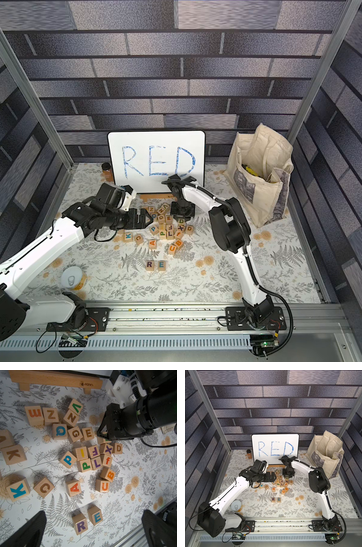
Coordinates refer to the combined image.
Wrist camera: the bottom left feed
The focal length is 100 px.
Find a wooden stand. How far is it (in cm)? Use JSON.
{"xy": [55, 380], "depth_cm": 20.3}
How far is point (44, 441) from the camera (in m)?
0.238
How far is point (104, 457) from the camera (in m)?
0.279
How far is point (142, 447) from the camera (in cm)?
39.7
